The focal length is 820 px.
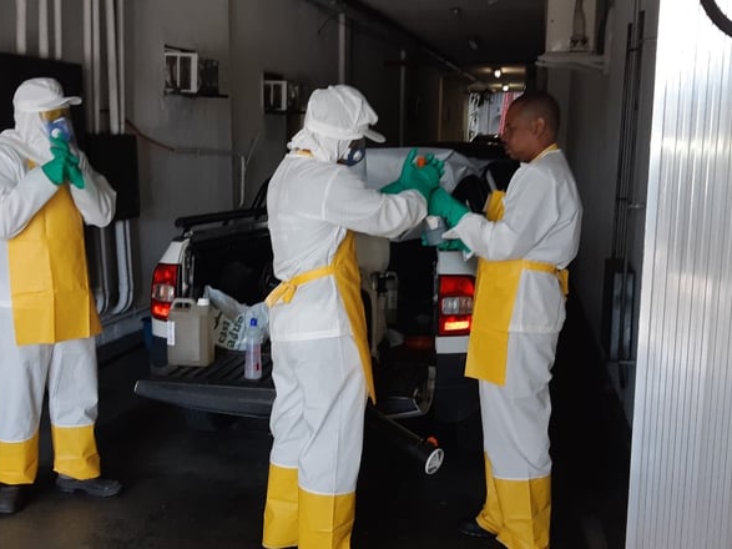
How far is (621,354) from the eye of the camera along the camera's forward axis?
160 inches

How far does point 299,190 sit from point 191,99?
15.0 feet

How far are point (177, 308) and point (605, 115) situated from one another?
13.0ft

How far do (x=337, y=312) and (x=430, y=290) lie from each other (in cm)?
177

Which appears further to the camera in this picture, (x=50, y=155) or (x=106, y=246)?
(x=106, y=246)

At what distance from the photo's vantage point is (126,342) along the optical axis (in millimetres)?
6174

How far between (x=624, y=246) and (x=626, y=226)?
0.41ft

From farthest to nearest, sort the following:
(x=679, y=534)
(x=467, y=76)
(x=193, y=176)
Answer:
(x=467, y=76) → (x=193, y=176) → (x=679, y=534)

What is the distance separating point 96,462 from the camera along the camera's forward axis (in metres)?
3.75

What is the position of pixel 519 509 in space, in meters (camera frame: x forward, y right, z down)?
(3.16, 0.59, 0.91)

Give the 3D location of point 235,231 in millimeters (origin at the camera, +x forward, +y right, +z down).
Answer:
(4461, -711, -234)

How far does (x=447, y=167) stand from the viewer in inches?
188

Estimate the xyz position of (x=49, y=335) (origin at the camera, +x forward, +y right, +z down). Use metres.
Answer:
(3.46, -1.33, 0.25)

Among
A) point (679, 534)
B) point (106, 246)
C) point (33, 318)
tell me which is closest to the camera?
point (679, 534)

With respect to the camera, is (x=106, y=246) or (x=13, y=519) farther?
(x=106, y=246)

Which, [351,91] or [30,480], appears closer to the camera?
[351,91]

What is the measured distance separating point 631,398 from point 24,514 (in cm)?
301

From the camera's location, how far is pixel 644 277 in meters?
2.17

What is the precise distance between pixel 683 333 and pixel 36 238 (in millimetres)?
2584

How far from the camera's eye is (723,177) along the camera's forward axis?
2071 mm

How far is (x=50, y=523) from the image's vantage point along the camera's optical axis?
3.48 m

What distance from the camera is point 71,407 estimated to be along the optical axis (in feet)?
12.0

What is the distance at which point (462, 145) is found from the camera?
763 cm
